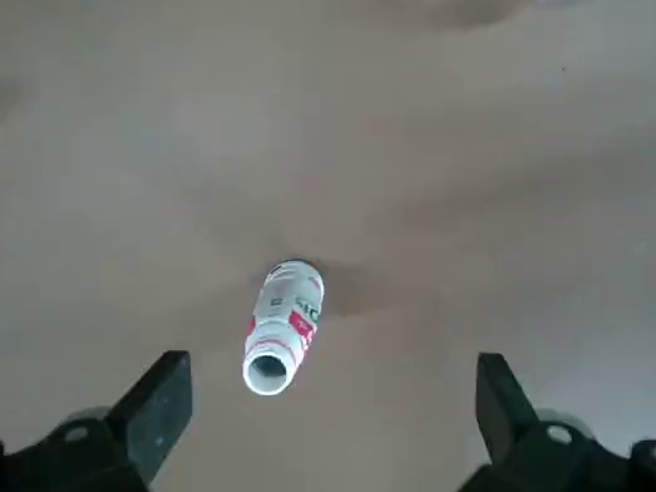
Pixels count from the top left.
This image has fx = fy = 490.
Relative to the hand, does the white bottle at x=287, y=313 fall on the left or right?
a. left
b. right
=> a
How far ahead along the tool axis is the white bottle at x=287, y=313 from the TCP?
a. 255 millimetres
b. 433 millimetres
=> a
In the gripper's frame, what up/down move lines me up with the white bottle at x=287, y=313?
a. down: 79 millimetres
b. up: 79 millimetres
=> a
